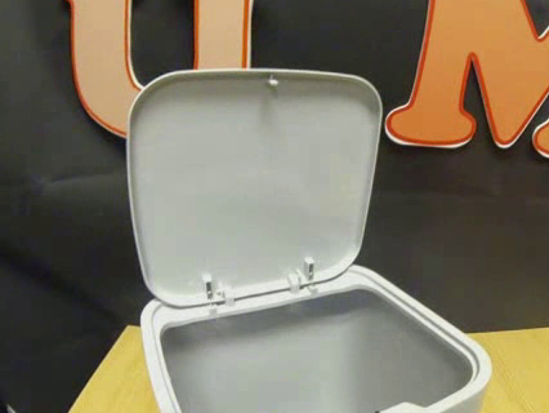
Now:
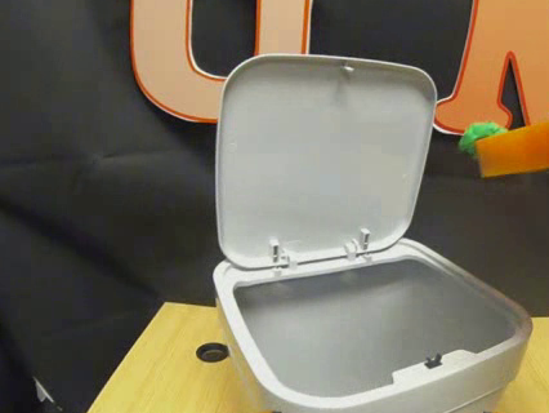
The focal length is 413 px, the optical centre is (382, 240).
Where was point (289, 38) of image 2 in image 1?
[228, 47]
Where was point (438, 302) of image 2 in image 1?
[393, 336]
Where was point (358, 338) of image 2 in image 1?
[308, 376]
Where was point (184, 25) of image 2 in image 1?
[124, 38]
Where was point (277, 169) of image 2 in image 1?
[201, 198]
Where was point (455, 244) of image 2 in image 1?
[422, 259]
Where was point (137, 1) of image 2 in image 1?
[77, 15]
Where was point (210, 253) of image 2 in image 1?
hidden
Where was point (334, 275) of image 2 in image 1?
[277, 309]
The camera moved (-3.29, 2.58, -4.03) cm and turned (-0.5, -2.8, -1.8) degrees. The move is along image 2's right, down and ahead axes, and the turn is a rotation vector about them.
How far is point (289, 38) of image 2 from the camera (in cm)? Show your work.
Match in image 1: (228, 47)
Lens distortion: too large to triangulate
Depth ≈ 46.6 cm
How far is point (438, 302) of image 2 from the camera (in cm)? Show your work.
Match in image 1: (393, 336)
Lens distortion: too large to triangulate
Depth ≈ 43.8 cm
